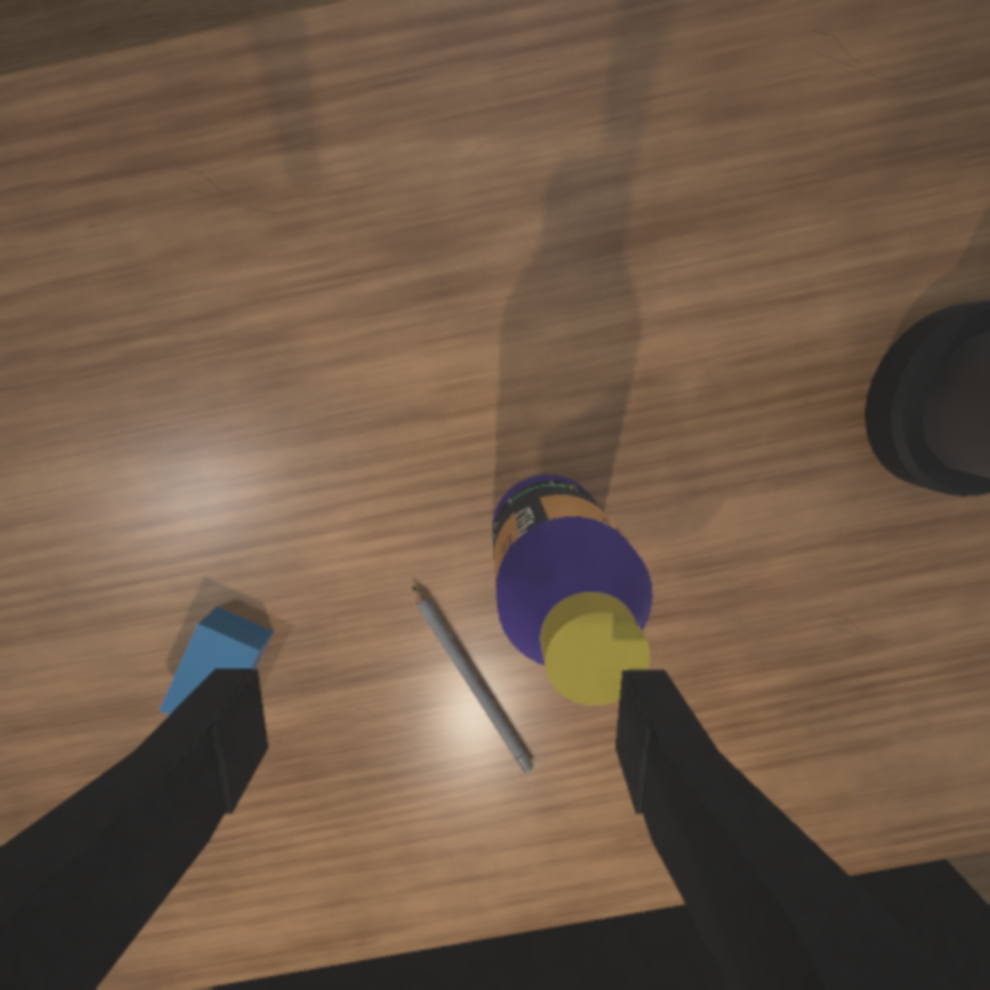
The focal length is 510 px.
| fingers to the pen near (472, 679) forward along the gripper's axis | 129 millimeters |
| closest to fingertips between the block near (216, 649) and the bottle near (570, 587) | the bottle |
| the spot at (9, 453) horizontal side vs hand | left |
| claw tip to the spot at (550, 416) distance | 156 millimeters |
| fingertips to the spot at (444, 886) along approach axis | 131 millimeters |
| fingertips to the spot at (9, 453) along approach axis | 135 millimeters |
